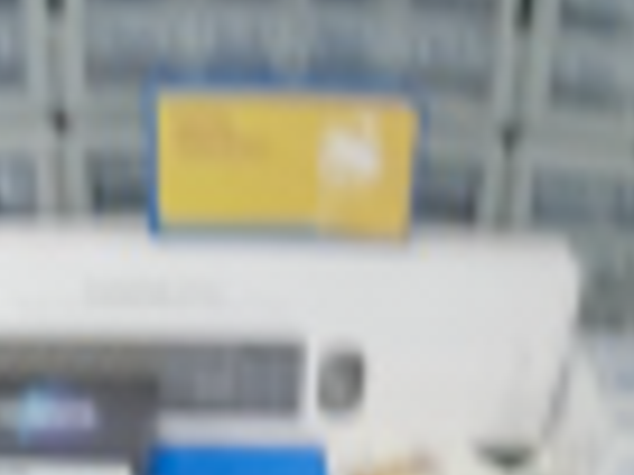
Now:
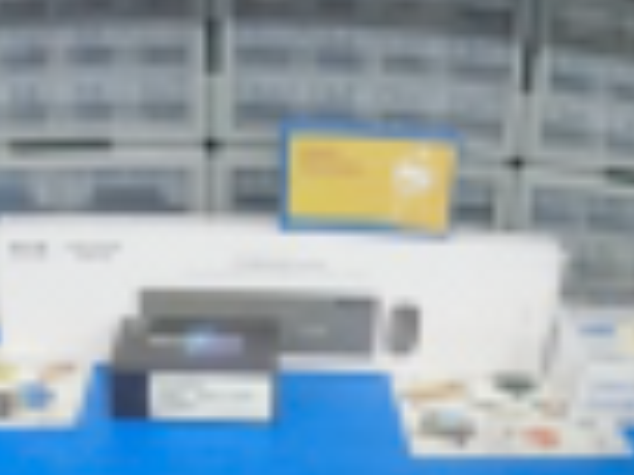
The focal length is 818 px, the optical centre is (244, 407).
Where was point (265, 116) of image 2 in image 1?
[133, 75]
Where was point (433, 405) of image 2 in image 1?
out of view
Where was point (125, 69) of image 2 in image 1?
out of view
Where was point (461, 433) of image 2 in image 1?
out of view
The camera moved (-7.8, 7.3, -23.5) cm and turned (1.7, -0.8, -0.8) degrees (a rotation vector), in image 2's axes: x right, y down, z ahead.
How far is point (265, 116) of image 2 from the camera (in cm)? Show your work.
In image 1: (133, 75)
Lens distortion: too large to triangulate
Depth ≈ 72.3 cm
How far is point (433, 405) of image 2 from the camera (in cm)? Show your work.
In image 1: out of view, so can't triangulate
Depth ≈ 74.3 cm
